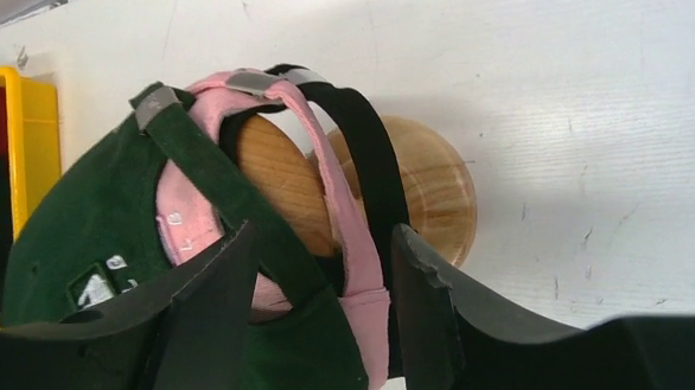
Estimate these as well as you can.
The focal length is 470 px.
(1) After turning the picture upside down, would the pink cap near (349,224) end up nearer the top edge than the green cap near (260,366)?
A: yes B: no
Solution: B
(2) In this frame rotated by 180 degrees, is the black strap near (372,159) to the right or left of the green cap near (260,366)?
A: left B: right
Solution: A
